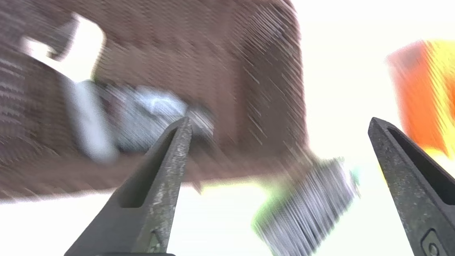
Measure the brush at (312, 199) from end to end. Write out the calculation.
Real span ≈ 13.6 cm
Opposite edges: (271, 251), (342, 161)
Span in pixels = √((342 - 271)² + (251 - 161)²) = 115 px
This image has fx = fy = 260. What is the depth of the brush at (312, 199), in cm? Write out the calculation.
Depth = focal length · real span / span in pixels = 260 · 13.6 / 115 = 30.7 cm
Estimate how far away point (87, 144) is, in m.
0.268
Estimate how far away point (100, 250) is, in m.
0.061
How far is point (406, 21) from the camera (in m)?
0.468
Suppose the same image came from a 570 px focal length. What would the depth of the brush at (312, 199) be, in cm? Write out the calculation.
Depth = focal length · real span / span in pixels = 570 · 13.6 / 115 = 67.4 cm
